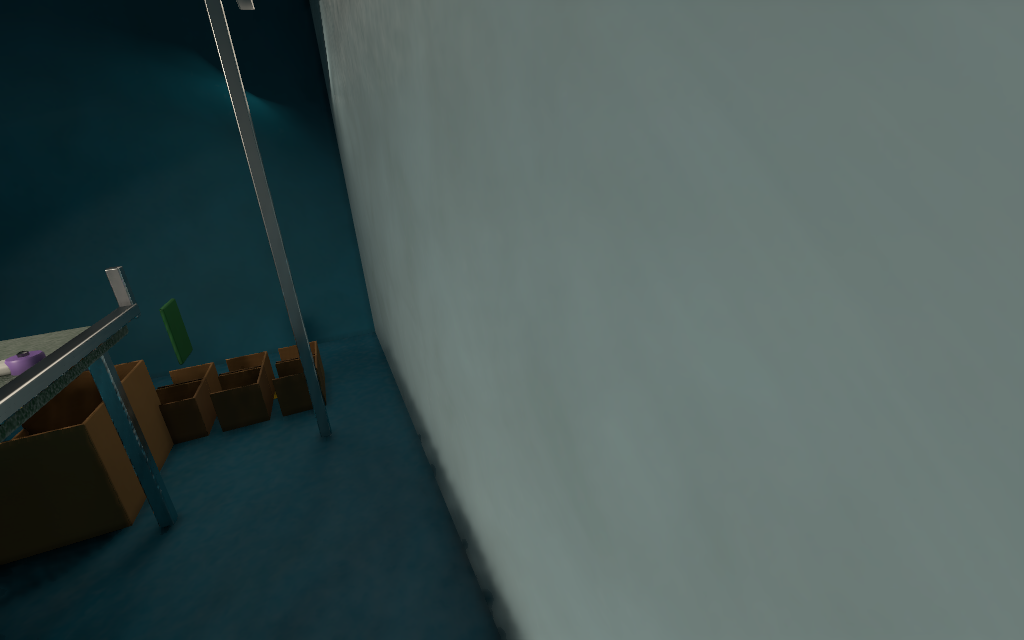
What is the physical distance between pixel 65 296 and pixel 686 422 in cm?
368.4

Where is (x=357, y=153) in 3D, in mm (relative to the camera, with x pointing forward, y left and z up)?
(1988, 691, 745)

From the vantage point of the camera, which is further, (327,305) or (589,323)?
(327,305)

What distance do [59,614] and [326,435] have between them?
0.988 meters

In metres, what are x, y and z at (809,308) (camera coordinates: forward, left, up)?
(0.217, -0.145, 0.006)

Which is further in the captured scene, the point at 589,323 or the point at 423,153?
the point at 423,153

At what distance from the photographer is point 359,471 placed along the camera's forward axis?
6.166 feet

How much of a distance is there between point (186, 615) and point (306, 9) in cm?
315.4

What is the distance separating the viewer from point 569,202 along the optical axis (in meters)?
0.403

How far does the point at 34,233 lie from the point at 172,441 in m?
1.572

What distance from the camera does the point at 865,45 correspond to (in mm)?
174

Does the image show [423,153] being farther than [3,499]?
No

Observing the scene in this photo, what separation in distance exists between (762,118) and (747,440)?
181mm

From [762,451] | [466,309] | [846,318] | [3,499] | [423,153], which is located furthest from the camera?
[3,499]

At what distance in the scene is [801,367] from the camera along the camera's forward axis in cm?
22.8

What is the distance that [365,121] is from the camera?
1.534 metres

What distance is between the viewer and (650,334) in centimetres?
33.5

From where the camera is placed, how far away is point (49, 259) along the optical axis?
2.605 metres

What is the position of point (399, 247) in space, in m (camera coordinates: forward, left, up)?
(1.410, 0.357, 0.230)

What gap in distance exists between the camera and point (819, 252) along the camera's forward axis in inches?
8.16

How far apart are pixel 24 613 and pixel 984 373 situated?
2237 mm

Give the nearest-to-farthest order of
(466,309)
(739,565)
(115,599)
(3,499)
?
(739,565) → (466,309) → (115,599) → (3,499)

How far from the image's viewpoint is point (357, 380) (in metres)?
2.701
